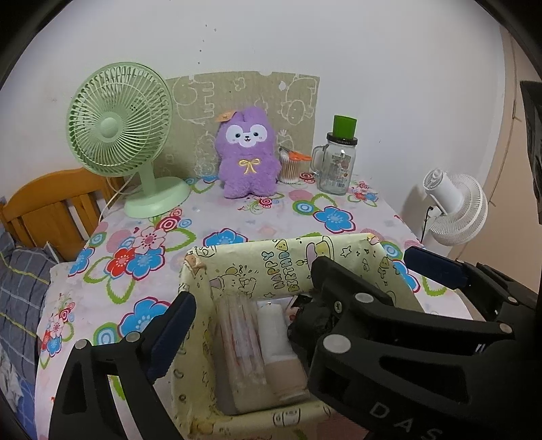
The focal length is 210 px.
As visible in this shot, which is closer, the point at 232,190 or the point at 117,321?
the point at 117,321

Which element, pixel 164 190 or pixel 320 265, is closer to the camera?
pixel 320 265

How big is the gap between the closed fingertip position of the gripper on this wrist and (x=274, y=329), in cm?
6.3

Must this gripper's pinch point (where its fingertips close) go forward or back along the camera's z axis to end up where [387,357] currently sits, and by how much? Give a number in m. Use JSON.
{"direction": "back", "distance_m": 0.086}

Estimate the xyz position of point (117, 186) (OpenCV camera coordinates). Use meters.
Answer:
(-0.438, -0.141, 0.456)

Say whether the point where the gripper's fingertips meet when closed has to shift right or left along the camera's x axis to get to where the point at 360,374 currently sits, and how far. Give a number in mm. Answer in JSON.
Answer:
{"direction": "right", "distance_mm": 23}

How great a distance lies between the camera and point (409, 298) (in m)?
0.148

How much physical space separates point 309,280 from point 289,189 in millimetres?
308

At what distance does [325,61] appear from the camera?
37.9 cm

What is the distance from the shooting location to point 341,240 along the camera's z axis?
0.205m

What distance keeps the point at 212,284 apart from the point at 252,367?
0.320ft

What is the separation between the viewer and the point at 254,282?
0.694 ft

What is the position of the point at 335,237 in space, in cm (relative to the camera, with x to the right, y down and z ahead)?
(6.3, 0.1, 20.3)

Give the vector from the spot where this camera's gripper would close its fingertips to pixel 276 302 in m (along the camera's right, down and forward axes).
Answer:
(0.005, 0.042, 0.104)

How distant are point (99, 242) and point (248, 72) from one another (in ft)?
1.656

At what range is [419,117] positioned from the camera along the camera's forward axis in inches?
19.28

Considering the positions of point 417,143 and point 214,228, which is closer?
point 214,228

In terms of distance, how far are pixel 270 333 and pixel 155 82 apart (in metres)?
0.377

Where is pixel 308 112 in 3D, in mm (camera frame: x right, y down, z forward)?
(92, -325, 473)

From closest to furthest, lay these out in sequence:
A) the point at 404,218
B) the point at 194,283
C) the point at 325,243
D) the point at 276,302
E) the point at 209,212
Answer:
the point at 194,283 < the point at 325,243 < the point at 276,302 < the point at 209,212 < the point at 404,218

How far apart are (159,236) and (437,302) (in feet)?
1.605

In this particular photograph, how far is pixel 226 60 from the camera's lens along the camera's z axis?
0.354m

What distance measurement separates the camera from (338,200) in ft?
1.498

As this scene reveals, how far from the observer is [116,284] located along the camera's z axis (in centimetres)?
25.0

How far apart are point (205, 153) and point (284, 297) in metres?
0.440

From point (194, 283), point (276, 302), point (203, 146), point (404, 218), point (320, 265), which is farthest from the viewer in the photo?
point (404, 218)

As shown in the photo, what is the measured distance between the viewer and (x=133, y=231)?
13.69 inches
